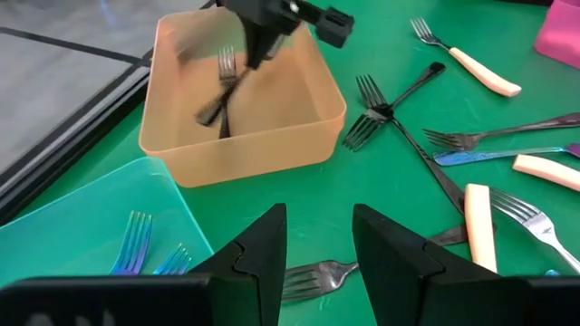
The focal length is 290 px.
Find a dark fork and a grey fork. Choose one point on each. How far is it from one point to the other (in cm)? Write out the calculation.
Dark fork: at (459, 141), depth ~ 31.8 cm
Grey fork: at (313, 280), depth ~ 23.7 cm
Offset across the image ~ 20.4 cm
Depth offset = 31.8 - 23.7 = 8.1 cm
Straight-line distance = sqrt(offset across the image**2 + depth offset**2) = sqrt(20.4**2 + 8.1**2) = 21.9 cm
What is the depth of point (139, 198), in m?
0.258
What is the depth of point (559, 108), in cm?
34.4
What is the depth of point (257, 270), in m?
0.061
